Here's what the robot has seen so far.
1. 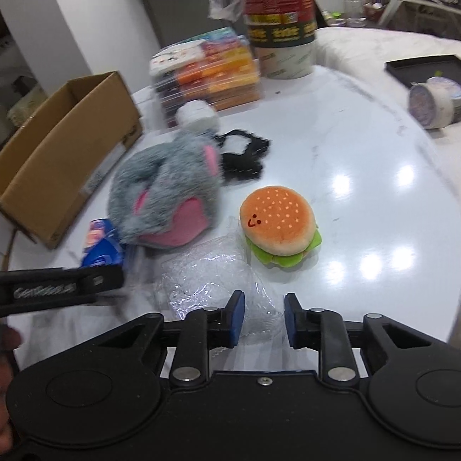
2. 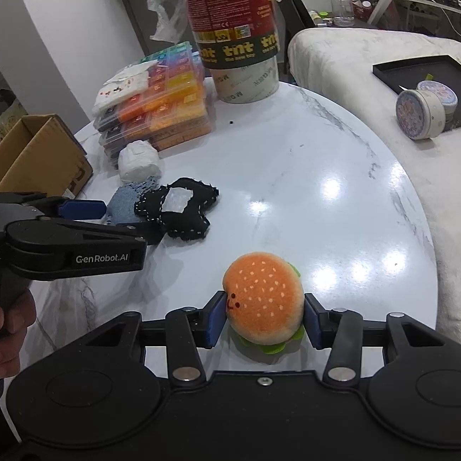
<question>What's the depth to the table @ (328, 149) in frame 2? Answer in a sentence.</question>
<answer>The estimated depth of the table @ (328, 149) in frame 2 from the camera is 9.5 in.</answer>
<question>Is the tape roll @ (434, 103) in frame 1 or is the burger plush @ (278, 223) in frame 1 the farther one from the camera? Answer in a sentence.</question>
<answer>Given the tape roll @ (434, 103) in frame 1 and the burger plush @ (278, 223) in frame 1, the farther one from the lens is the tape roll.</answer>
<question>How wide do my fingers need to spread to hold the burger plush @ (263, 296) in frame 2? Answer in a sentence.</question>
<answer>The burger plush @ (263, 296) in frame 2 is approximately 1.6 in in width.</answer>
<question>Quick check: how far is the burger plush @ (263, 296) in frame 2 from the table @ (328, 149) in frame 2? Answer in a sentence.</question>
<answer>As the crow flies, the burger plush @ (263, 296) in frame 2 to the table @ (328, 149) in frame 2 is 6.8 in.</answer>
